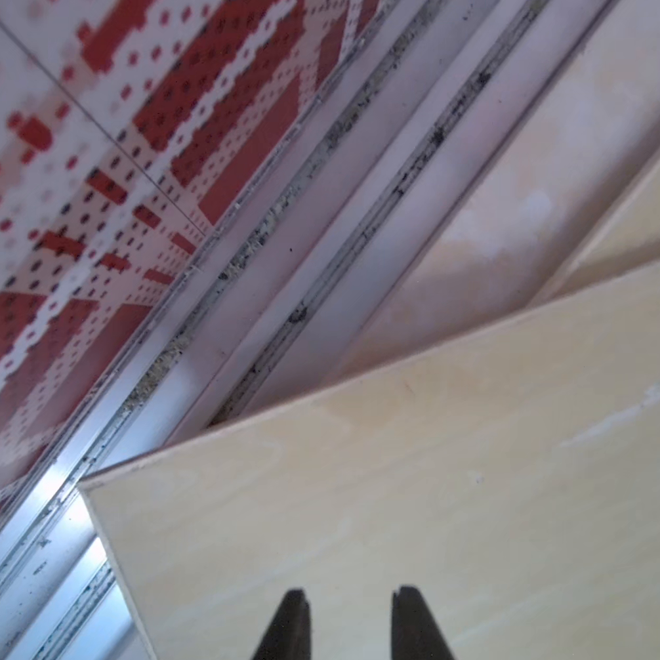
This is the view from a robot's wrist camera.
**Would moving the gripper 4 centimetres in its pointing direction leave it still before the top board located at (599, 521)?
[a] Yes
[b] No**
a

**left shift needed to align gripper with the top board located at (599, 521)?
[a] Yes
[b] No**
b

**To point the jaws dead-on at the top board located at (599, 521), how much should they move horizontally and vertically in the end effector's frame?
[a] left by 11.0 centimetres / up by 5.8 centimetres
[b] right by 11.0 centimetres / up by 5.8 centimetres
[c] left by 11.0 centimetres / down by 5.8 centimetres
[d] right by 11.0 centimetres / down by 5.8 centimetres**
d

